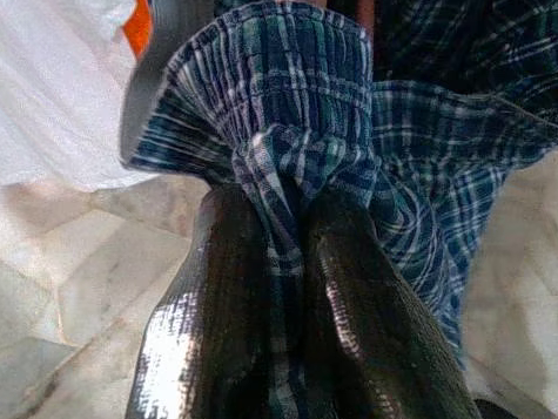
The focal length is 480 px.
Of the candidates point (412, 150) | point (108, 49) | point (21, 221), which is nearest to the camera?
point (412, 150)

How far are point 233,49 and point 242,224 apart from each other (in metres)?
0.035

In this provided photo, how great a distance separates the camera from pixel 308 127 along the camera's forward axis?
0.084 m

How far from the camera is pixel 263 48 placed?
0.280 feet

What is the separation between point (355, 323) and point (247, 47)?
53 millimetres

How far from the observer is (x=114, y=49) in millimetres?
604

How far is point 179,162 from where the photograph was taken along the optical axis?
0.378 feet

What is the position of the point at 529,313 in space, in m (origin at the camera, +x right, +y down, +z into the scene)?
(0.382, 0.159, 0.760)

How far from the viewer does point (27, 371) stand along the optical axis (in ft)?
2.467

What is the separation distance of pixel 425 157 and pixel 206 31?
8.2 centimetres

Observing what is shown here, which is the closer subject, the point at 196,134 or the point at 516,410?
the point at 196,134

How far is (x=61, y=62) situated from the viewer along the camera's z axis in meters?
0.615

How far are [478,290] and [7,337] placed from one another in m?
0.778

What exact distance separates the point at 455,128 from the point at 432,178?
0.016 m

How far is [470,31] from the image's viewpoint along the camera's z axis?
0.155m

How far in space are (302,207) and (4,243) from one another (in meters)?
0.936

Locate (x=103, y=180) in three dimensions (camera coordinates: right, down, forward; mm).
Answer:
(-319, -53, 845)

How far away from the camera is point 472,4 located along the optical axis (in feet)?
0.498

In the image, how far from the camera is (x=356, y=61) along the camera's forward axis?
94 millimetres

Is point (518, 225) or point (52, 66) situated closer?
point (52, 66)

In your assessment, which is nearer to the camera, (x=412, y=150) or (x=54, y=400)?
(x=412, y=150)

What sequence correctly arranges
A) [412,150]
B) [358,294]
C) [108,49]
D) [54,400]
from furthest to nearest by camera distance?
[54,400] → [108,49] → [412,150] → [358,294]

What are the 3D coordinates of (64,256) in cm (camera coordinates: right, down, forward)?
(-38.7, 8.5, 83.7)
